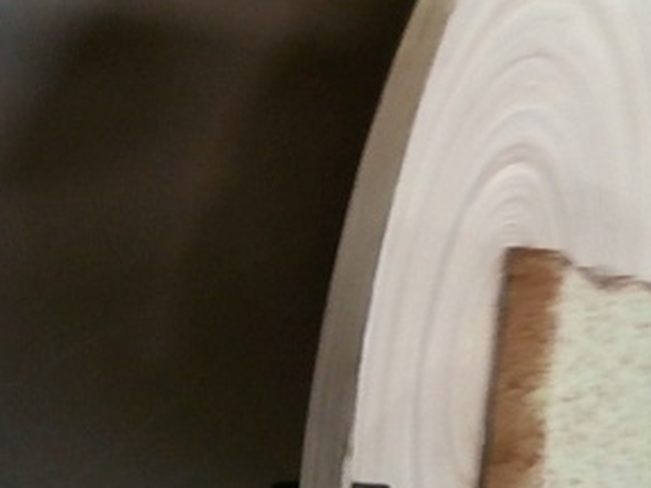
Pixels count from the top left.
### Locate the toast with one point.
(597, 434)

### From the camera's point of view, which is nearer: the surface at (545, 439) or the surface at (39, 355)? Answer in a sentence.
That's the surface at (39, 355).

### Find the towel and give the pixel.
I don't see the towel anywhere in the frame.

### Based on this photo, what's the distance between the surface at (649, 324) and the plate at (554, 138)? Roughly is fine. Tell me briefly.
Roughly 8 cm in a straight line.

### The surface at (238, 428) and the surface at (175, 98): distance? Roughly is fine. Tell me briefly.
Best guess: 9 cm.

